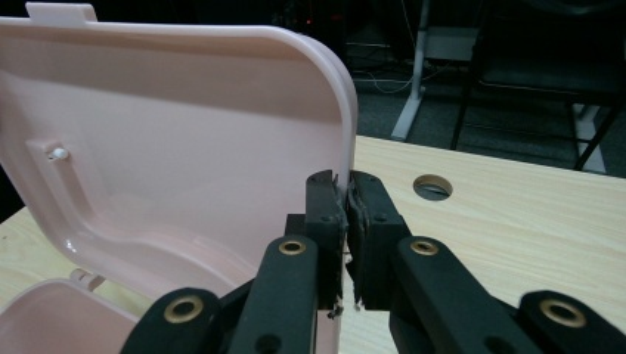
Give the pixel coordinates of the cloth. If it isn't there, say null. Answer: null
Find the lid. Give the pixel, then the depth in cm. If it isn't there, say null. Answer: <176, 148>, 17.4 centimeters
